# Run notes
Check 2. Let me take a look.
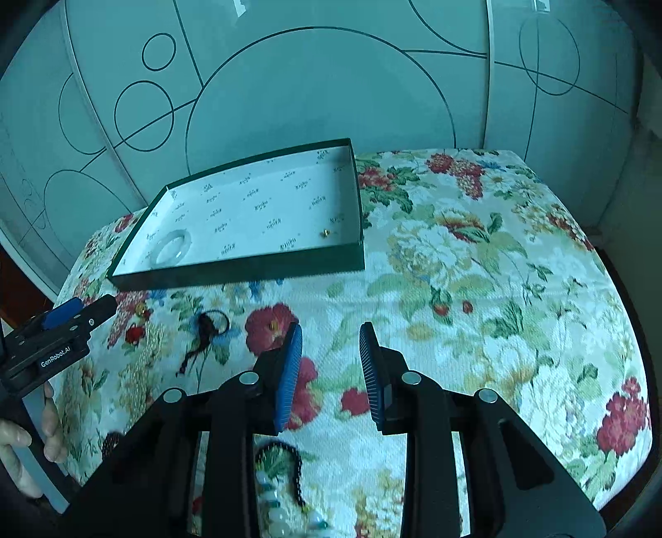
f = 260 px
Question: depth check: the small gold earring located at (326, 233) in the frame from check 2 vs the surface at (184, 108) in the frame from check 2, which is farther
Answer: The surface at (184, 108) in the frame from check 2.

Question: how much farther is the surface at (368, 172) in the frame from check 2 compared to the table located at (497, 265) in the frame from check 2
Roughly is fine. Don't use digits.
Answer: Thirteen centimetres.

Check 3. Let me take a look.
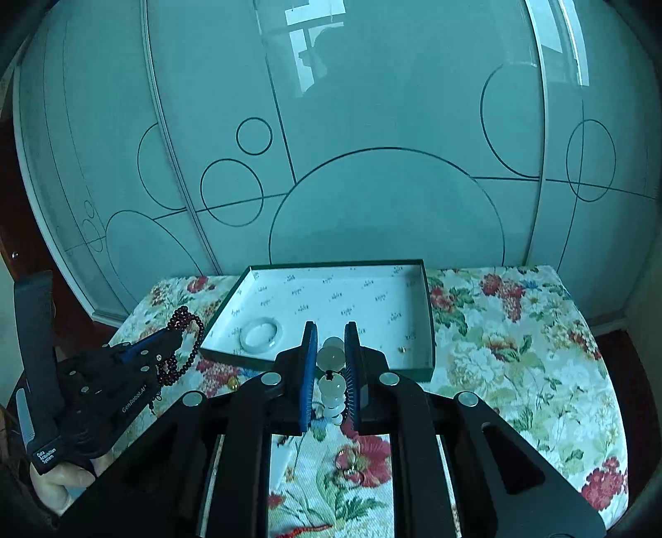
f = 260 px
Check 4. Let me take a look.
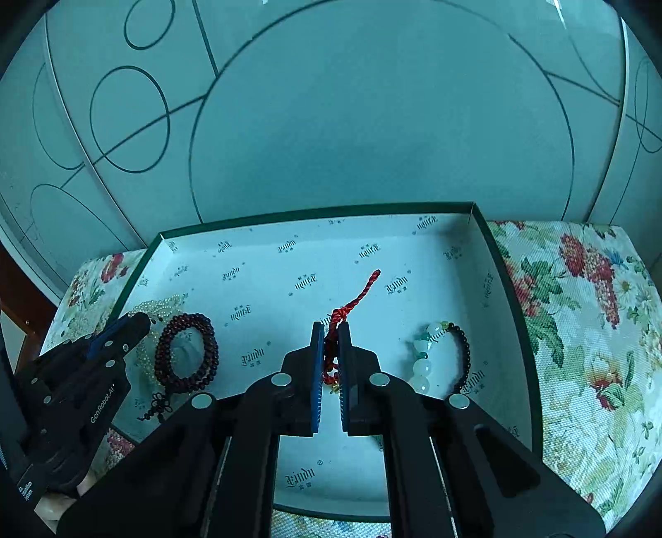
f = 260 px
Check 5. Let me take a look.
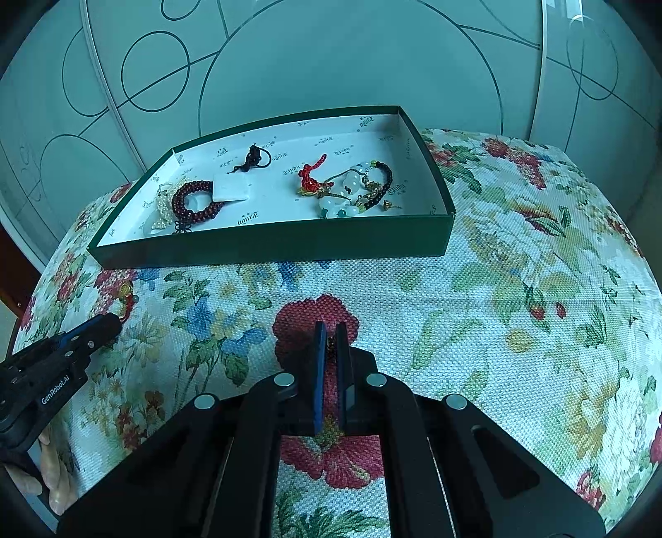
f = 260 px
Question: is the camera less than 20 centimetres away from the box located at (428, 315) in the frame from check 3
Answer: No.

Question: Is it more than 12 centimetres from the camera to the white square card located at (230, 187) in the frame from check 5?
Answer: Yes.

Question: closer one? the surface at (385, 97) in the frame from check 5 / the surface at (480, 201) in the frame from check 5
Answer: The surface at (480, 201) in the frame from check 5.

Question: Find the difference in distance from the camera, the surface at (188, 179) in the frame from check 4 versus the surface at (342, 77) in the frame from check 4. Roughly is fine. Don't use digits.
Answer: Nine centimetres.

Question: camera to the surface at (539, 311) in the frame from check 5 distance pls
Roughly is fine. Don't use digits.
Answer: Twelve centimetres.

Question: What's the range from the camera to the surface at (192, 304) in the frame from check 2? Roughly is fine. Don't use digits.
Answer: Twenty-three centimetres.

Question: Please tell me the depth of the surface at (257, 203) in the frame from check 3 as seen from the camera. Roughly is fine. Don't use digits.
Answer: Forty-seven centimetres.

